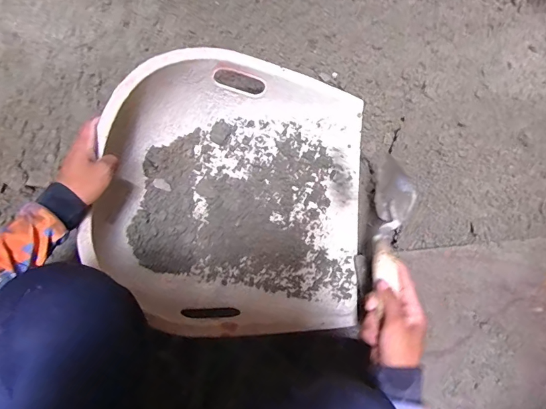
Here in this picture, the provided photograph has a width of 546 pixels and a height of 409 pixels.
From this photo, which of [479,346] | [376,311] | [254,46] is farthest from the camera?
[254,46]

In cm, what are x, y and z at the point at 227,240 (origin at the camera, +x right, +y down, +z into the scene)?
(-7.3, 5.8, 63.8)

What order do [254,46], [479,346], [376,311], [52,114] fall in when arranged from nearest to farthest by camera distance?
[376,311]
[479,346]
[52,114]
[254,46]

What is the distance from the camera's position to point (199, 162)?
669mm

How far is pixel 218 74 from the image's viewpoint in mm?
687

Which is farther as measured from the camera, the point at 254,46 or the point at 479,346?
the point at 254,46

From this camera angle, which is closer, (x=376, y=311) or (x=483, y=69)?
(x=376, y=311)

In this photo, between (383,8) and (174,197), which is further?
(383,8)

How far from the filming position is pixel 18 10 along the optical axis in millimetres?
652

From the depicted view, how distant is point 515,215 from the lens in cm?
63.5

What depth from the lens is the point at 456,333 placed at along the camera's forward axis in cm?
57.5

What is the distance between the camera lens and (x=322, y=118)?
2.247 feet

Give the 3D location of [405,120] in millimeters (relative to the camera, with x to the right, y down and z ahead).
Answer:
(237, -149, 705)

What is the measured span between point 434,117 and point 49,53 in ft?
2.16

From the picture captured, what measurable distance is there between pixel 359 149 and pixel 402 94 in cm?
14.3

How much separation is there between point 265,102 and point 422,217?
32.2 centimetres

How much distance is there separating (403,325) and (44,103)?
24.99 inches

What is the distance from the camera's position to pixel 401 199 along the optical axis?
54.4 cm

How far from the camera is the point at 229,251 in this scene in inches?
24.94

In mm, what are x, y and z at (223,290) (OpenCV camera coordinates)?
(-77, 134, 613)

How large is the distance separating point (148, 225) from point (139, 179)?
0.07 m

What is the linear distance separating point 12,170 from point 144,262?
258 mm

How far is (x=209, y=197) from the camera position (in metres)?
0.66
